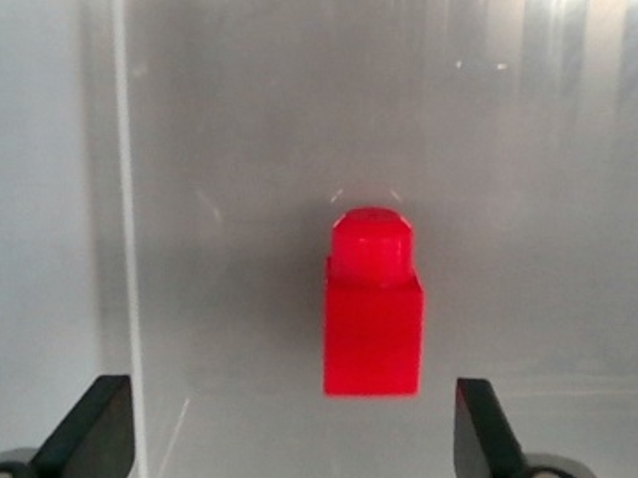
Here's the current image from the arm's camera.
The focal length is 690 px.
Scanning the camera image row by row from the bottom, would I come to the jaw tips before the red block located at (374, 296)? Yes.
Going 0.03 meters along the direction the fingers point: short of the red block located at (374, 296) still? Yes.
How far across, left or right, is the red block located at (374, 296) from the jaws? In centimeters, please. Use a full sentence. Relative to the jaws, the side-to-side position of the red block located at (374, 296) is 2.3 centimeters right.
